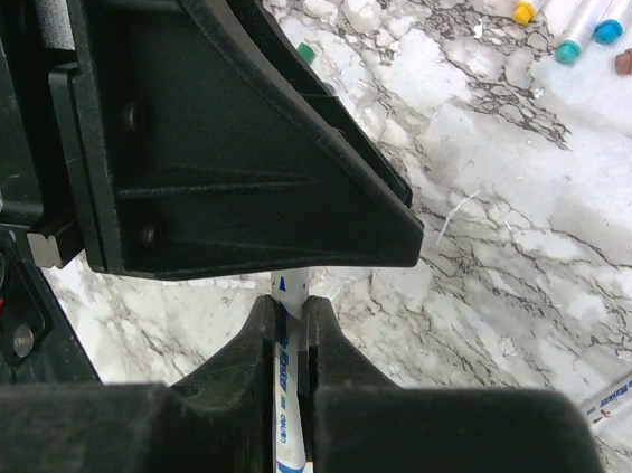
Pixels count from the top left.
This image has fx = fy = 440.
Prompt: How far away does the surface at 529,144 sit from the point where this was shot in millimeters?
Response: 255

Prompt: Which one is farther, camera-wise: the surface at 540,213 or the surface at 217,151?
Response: surface at 540,213

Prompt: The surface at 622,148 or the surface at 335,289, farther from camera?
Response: surface at 335,289

